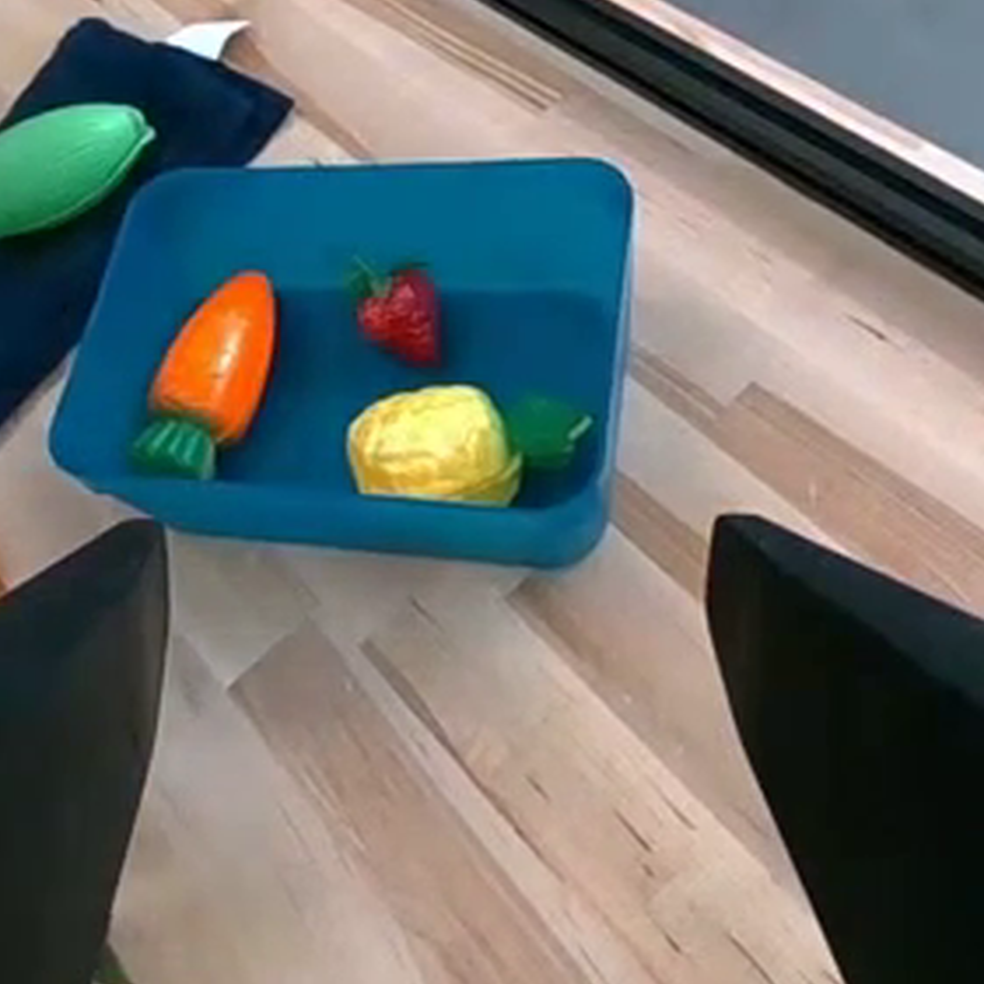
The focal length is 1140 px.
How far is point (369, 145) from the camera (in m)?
0.496
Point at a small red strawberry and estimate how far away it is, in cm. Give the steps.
Position in the image: (397, 313)
Endpoints: (397, 267), (397, 355)
Size in pixels = 355 - 267 = 88 px
Physical size ~ 3.2 cm
Depth = focal length * physical size / size in pixels = 1140 * 3.2 / 88 = 41.5 cm
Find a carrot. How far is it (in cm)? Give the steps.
Position in the image: (208, 383)
Endpoints: (167, 354), (257, 399)
Size in pixels = sqrt((257 - 167)**2 + (399 - 354)**2) = 101 px
Physical size ~ 3.8 cm
Depth = focal length * physical size / size in pixels = 1140 * 3.8 / 101 = 42.9 cm
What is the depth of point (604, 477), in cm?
33.7
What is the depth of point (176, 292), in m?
0.446
